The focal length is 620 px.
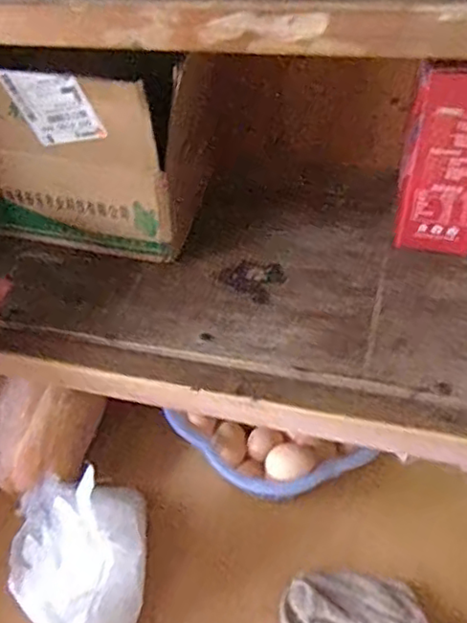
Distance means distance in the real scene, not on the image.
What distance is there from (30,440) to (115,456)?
0.109 m

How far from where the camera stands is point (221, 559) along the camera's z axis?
0.759 metres

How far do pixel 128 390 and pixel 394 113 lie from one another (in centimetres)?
44.2

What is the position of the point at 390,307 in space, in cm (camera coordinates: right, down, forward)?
(13.9, -0.8, 58.8)

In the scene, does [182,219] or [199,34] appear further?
[182,219]

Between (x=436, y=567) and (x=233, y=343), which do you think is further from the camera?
(x=436, y=567)

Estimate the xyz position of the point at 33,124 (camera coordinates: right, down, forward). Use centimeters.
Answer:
(-18.4, -17.1, 53.0)

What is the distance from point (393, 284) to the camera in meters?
0.614

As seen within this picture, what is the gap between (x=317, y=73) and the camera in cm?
70.1

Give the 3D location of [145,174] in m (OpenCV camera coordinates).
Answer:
(-0.080, -0.125, 0.546)

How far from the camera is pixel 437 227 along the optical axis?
623 millimetres

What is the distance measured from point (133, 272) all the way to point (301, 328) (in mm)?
180

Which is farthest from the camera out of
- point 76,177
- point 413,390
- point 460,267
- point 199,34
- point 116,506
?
point 116,506

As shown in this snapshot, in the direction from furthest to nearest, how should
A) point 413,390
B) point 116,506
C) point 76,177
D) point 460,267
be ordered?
point 116,506 > point 460,267 > point 76,177 > point 413,390

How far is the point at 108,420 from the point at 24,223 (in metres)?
0.294

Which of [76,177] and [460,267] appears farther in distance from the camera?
[460,267]

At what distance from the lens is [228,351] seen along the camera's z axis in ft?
1.798

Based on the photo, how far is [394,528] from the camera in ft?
2.623

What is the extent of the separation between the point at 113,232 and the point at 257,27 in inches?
12.63

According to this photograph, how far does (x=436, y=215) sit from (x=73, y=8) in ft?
1.340

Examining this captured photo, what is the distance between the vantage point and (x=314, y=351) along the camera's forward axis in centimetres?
54.5

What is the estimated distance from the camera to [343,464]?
738 millimetres

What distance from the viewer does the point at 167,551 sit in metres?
0.767
